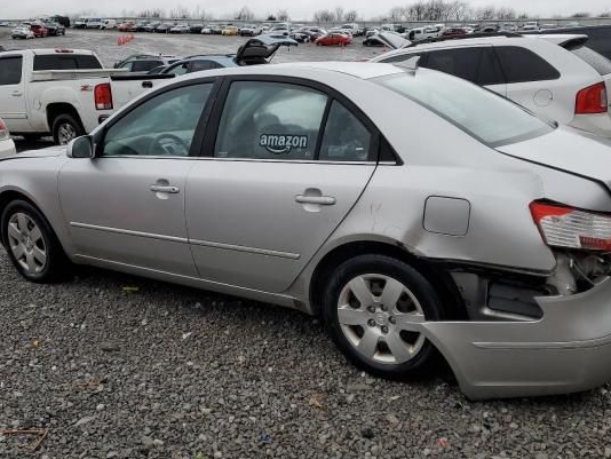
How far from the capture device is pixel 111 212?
3803 mm

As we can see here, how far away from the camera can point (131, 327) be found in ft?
12.2

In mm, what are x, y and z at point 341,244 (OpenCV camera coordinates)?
(177, 73, 2909)

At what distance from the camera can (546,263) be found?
243 centimetres

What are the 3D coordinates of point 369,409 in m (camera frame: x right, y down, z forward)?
(0.30, 0.85, 2.81)

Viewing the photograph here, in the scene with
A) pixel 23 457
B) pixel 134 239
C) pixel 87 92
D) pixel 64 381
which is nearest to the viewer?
pixel 23 457

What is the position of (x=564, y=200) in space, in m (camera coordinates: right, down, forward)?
(1.06, -0.12, 2.43)

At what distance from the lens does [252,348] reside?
3408 mm

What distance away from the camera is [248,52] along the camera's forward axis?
6220 mm

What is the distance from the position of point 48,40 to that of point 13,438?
6391 cm

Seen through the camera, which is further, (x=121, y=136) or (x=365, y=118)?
(x=121, y=136)

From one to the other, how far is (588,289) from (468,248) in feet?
1.69

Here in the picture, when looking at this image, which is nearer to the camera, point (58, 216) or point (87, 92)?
point (58, 216)

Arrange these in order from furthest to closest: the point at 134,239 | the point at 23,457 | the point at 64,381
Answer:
the point at 134,239 > the point at 64,381 > the point at 23,457

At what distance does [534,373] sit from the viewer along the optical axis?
101 inches

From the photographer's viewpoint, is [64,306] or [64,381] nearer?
[64,381]

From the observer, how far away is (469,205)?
100 inches

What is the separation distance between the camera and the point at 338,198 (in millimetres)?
2893

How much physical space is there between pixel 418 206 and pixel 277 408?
46.3 inches

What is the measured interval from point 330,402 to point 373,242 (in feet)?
2.66

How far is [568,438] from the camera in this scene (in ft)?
8.34

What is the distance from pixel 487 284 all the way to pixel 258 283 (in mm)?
1287

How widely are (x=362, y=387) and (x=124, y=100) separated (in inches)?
297
